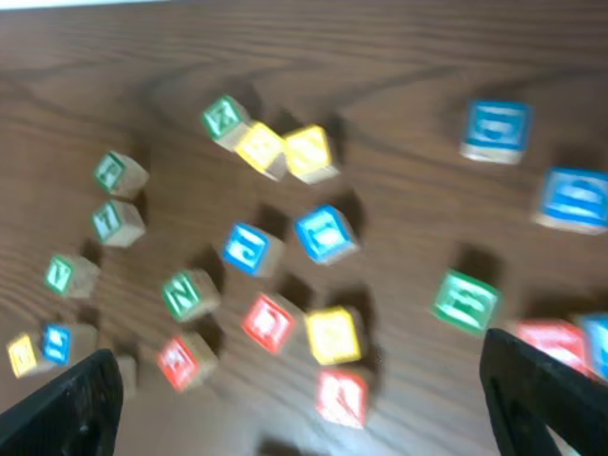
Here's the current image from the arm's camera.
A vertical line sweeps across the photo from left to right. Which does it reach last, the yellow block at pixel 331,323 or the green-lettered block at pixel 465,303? the green-lettered block
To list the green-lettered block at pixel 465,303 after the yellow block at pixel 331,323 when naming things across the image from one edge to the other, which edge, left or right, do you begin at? left
